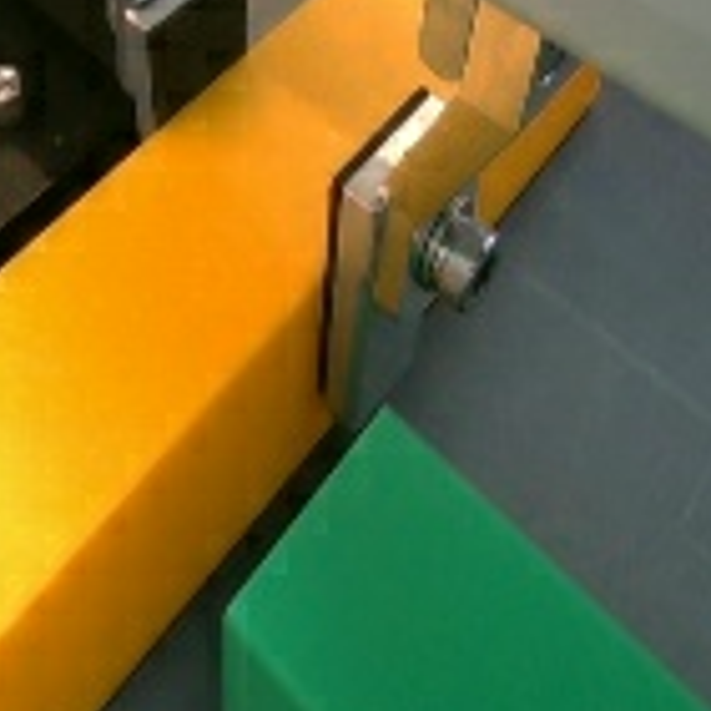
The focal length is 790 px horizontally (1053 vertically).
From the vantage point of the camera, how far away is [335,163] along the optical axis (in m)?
0.135

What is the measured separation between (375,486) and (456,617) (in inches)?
0.61

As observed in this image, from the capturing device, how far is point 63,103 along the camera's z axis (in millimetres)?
181

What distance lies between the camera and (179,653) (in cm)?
13.0

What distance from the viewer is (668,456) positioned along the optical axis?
6.41 inches

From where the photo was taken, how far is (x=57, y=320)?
0.113 metres

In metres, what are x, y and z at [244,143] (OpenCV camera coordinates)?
(-0.019, -0.027, 0.136)

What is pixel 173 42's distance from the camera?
0.439 ft

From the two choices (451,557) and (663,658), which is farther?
(663,658)

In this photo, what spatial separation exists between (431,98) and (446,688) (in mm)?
64

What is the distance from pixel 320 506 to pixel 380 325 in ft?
0.115

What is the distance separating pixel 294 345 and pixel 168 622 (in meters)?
0.041

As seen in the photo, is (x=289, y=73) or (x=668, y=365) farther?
(x=668, y=365)

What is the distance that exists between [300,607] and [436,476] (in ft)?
0.070

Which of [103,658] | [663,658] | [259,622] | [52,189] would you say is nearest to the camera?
[259,622]

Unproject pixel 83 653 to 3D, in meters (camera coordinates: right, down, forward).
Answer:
(-0.039, 0.032, 0.106)

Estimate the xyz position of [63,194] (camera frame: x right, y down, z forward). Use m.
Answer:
(-0.065, -0.027, 0.171)

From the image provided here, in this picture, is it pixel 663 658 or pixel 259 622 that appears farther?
pixel 663 658

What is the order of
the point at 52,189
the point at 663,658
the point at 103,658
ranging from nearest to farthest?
the point at 103,658 → the point at 663,658 → the point at 52,189

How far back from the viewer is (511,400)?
6.48 inches

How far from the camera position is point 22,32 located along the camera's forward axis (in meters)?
0.191

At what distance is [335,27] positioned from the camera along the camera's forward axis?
0.154 m
